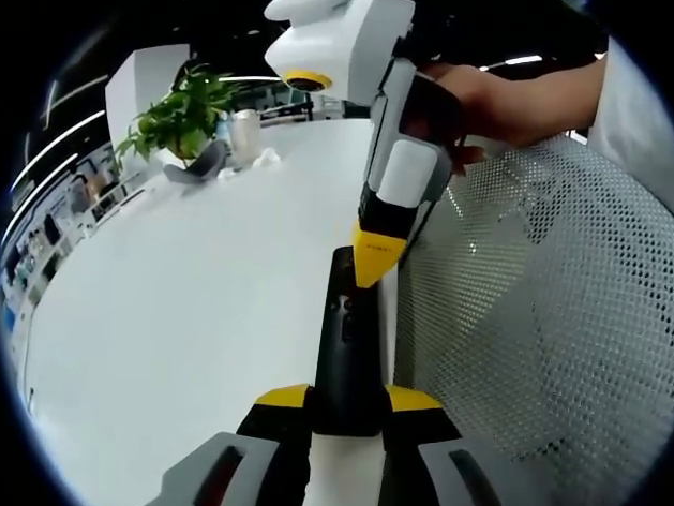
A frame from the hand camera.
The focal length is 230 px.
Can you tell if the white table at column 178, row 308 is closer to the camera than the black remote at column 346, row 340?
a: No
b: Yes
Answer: a: No
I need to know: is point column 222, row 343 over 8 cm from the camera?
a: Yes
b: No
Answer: a: Yes
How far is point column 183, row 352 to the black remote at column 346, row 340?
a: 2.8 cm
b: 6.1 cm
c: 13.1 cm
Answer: c: 13.1 cm
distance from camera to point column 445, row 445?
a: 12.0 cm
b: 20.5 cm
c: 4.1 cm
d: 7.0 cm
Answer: c: 4.1 cm
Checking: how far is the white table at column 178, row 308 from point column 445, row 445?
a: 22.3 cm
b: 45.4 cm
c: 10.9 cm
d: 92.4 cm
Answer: a: 22.3 cm
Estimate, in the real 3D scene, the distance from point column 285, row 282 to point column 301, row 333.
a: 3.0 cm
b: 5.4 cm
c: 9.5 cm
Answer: b: 5.4 cm
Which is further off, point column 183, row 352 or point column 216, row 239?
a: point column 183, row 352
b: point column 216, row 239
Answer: b: point column 216, row 239
